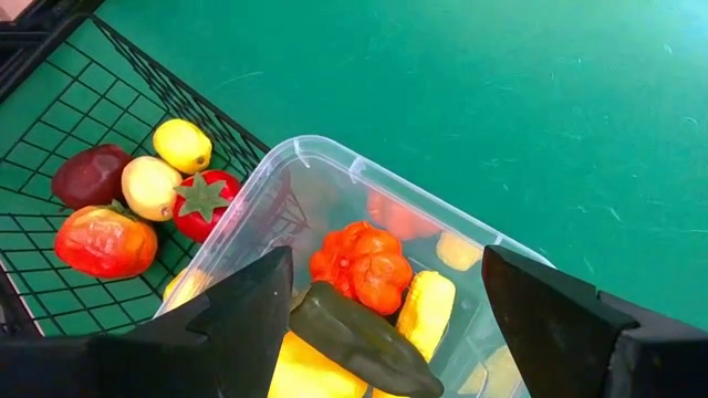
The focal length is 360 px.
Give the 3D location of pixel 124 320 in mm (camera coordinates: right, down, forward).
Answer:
(-245, 125, 369)

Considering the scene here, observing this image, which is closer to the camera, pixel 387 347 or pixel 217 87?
pixel 387 347

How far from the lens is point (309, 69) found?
407 millimetres

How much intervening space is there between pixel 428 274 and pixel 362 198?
3.91 inches

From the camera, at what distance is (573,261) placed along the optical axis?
30.3 cm

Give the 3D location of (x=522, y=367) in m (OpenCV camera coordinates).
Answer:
(0.039, 0.041, 0.087)

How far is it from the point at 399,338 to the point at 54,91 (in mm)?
557

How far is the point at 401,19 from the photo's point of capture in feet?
1.31

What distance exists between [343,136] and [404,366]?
235mm

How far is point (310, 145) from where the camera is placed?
0.18 meters

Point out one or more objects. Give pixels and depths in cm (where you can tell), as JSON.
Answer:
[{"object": "clear tub", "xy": [332, 166]}, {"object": "dark green pepper", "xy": [354, 325], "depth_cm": 21.6}, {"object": "orange-red tomato", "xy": [358, 265], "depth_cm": 24.9}]

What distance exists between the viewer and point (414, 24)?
393mm

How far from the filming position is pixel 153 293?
0.37m

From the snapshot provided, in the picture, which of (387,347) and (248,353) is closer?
(248,353)

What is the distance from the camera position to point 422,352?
25.1 cm

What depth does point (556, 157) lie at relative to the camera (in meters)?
0.33

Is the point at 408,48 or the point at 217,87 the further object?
the point at 217,87

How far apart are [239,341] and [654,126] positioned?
388 millimetres
